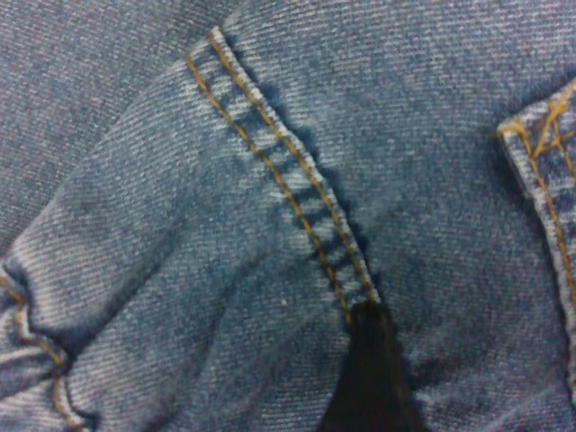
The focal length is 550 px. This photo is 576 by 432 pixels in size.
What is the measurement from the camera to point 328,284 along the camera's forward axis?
0.406ft

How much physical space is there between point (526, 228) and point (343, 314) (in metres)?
0.043

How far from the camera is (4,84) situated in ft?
0.443

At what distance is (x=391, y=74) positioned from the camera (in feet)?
0.400

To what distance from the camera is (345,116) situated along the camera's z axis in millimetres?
122

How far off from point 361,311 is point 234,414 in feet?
0.127

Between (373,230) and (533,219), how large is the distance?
0.110ft

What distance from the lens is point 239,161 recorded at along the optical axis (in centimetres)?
12.5

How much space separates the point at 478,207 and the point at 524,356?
3.4cm

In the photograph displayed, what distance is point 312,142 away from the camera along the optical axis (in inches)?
4.80

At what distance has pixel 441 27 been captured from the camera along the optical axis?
12.1 cm

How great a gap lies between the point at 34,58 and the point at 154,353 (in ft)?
0.250

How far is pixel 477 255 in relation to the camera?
0.120m

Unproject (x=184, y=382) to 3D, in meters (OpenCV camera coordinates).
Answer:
(-0.025, 0.037, 0.129)

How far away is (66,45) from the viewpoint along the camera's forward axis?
0.134 metres

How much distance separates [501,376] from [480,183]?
0.043m

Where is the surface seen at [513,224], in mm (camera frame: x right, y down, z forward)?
(47, 0, 119)

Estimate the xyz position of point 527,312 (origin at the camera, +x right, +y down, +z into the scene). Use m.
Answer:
(0.051, 0.019, 0.121)
